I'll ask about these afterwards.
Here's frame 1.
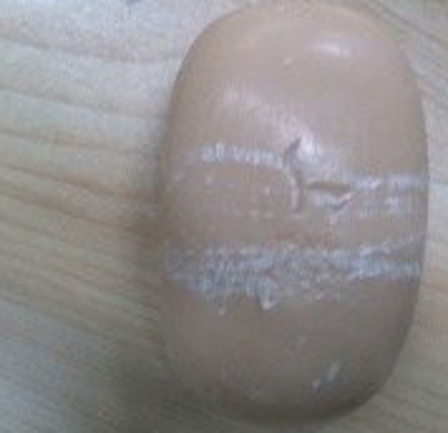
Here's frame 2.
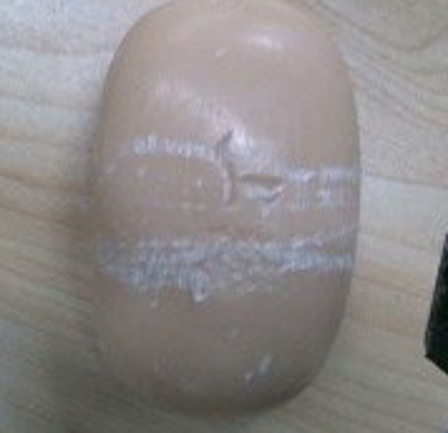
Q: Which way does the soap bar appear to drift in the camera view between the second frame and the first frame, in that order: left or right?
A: right
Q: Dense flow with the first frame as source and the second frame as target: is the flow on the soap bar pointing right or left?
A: left
